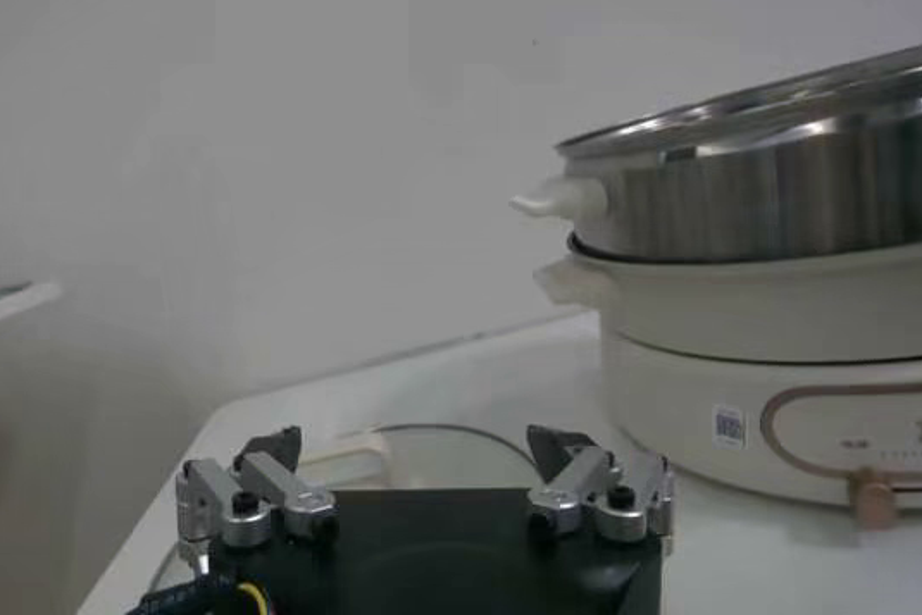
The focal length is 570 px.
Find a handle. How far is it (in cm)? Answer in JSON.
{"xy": [566, 197], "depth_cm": 35.3}
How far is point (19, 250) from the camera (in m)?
0.708
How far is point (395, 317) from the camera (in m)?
0.722
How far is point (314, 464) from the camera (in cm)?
40.9
